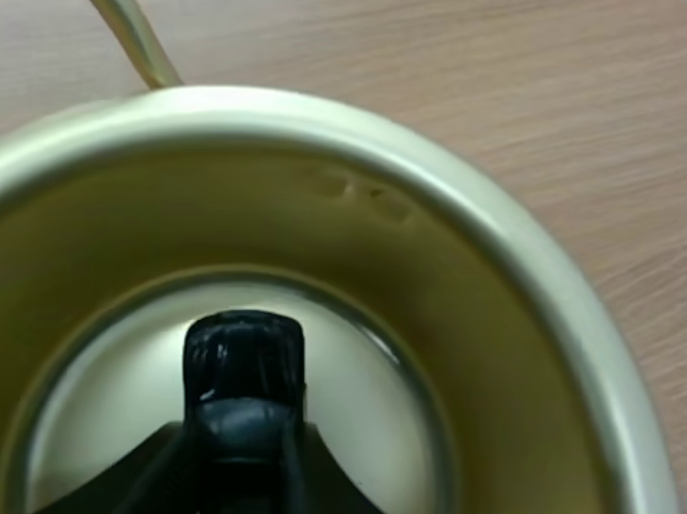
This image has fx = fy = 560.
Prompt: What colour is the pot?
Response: Gold

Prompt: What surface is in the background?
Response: A light wood-grain surface

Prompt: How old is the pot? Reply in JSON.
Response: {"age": null, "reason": "can't tell from the photo"}

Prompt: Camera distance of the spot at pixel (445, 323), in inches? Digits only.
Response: 5.6

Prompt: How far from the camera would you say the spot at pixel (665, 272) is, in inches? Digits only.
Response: 7.7

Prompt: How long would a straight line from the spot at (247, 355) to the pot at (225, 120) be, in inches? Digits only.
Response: 1.9

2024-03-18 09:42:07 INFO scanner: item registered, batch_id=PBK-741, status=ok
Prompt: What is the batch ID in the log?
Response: PBK-741

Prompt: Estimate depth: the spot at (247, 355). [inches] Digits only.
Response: 4.4

